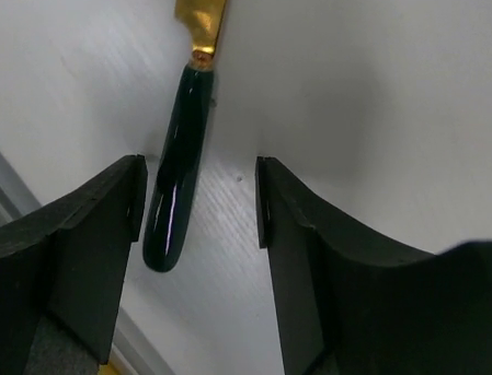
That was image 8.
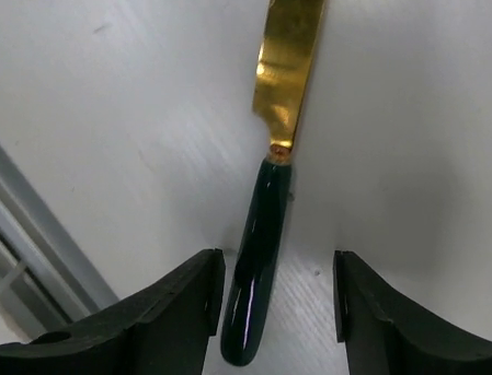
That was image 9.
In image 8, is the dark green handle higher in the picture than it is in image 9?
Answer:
Yes.
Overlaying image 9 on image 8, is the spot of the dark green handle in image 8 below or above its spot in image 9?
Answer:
Above.
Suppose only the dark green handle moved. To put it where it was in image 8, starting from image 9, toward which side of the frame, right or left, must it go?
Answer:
Left.
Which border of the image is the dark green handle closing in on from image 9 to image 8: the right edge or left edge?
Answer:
Left edge.
